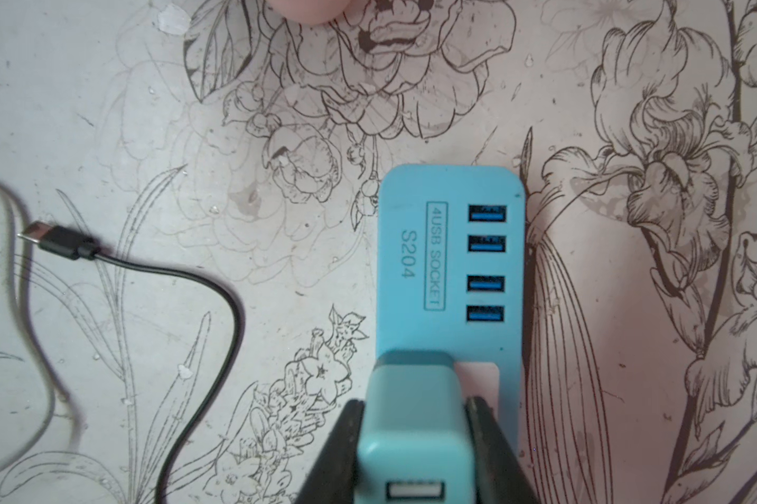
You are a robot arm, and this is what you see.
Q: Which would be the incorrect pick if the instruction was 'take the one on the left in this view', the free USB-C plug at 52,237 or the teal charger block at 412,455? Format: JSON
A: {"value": "the teal charger block"}
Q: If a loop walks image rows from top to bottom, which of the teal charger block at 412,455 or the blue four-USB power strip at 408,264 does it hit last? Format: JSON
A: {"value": "the teal charger block"}
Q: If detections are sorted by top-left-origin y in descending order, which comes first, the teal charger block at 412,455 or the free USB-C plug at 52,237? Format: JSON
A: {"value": "the teal charger block"}
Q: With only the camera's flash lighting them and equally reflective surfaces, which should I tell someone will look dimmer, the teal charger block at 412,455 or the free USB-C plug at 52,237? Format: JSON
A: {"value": "the free USB-C plug"}
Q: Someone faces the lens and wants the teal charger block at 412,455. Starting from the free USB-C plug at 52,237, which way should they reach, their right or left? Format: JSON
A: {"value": "left"}
